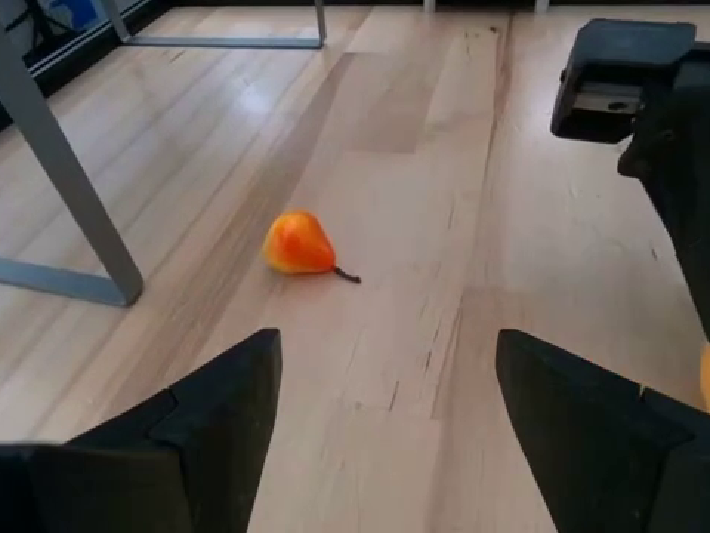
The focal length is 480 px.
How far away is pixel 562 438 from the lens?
0.08 m

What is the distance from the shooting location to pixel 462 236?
258 millimetres

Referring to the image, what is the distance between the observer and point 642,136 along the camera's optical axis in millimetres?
172

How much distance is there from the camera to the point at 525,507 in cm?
16.4

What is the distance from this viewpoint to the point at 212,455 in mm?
67

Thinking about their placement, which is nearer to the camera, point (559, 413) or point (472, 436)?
point (559, 413)

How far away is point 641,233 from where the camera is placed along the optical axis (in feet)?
0.81

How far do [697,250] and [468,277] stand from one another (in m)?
0.10

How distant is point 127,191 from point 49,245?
0.06 meters

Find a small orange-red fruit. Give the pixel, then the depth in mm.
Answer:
(302, 245), 232 mm

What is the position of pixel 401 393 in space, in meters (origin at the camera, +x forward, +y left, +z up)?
(0.197, -0.019, -0.052)

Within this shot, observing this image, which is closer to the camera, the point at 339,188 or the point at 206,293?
the point at 206,293

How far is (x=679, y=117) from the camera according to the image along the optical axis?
0.508 feet

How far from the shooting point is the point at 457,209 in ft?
0.89

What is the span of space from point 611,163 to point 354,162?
0.516 feet

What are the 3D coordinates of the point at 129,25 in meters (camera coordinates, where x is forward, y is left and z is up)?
(0.509, 0.242, 0.258)

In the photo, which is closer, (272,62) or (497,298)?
(497,298)

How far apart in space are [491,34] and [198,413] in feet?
1.49
